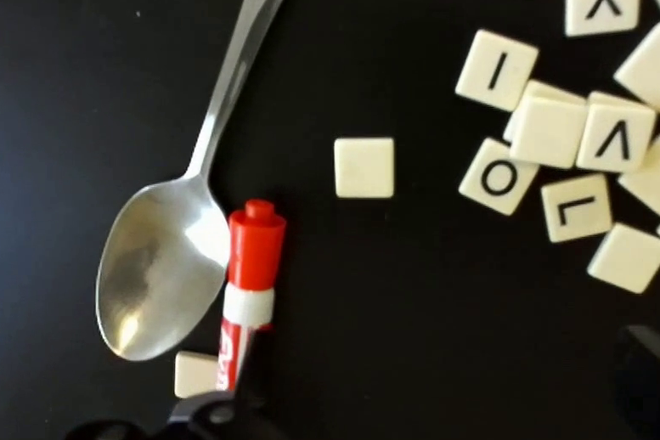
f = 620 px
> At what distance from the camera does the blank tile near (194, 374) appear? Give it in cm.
roughly 23.5 centimeters
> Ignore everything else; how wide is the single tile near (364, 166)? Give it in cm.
roughly 1.9 centimeters
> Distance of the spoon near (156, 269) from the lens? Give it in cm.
roughly 21.3 centimeters
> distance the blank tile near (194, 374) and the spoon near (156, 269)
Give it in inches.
roughly 1.8 inches
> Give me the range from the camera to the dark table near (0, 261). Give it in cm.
roughly 23.1 centimeters
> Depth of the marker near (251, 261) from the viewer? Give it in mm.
roughly 201 millimeters
